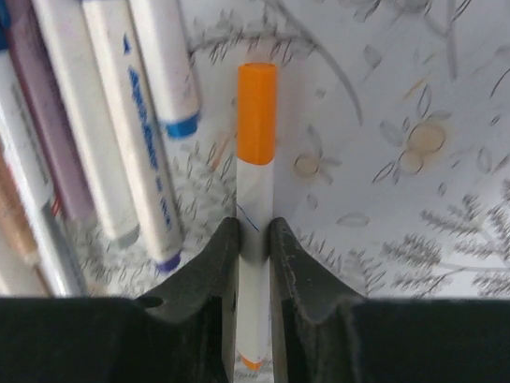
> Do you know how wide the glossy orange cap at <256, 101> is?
1.2 cm
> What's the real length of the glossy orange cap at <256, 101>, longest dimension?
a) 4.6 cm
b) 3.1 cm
b)
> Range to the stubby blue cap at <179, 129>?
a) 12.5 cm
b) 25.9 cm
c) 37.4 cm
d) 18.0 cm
a)
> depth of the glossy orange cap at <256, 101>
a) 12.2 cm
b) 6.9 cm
a)
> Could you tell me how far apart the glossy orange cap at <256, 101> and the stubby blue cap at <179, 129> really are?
2.5 cm
